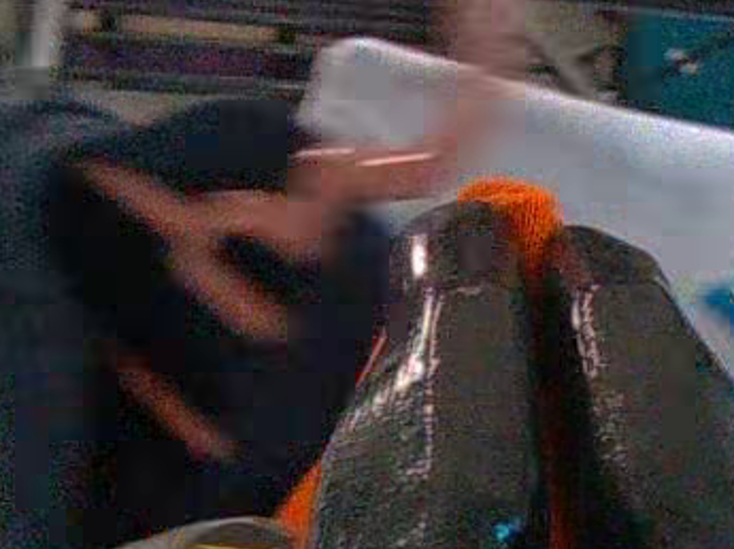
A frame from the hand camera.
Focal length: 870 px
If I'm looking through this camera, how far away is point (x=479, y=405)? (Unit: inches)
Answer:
2.4
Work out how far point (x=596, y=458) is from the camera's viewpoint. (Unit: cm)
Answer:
6.2
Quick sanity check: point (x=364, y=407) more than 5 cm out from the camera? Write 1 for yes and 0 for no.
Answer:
1
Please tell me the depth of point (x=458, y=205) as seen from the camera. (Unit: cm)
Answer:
9.2
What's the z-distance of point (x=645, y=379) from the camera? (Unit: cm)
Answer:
6.4
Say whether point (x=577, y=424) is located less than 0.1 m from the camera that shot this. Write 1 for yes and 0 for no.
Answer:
1
